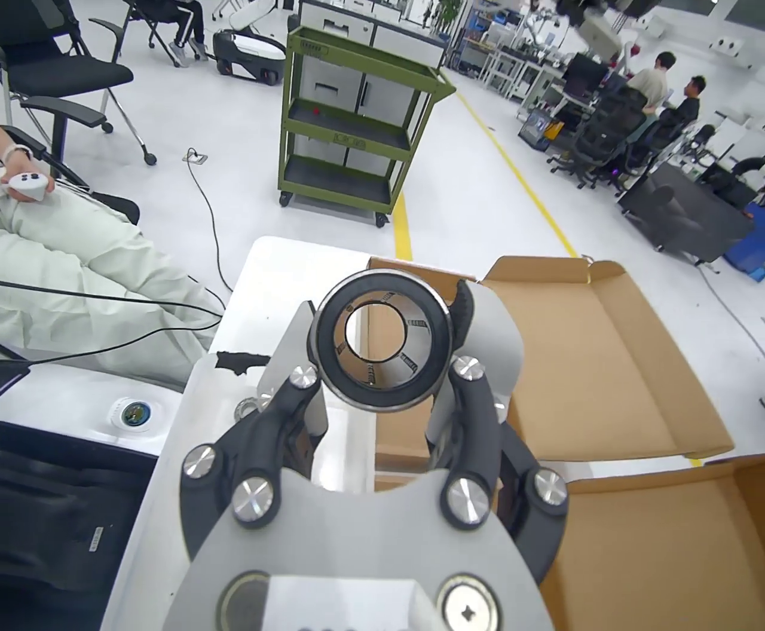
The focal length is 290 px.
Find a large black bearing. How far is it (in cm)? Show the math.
Position in the image: (402, 380)
Opposite edges: (362, 408), (400, 271)
Size in pixels = sqrt((400 - 362)^2 + (408 - 271)^2) = 142 px
Actual size ≈ 4.9 cm
Depth = focal length * actual size / size in pixels = 290 * 4.9 / 142 = 10.0 cm
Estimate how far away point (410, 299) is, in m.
0.10
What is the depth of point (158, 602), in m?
0.24
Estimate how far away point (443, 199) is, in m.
2.16
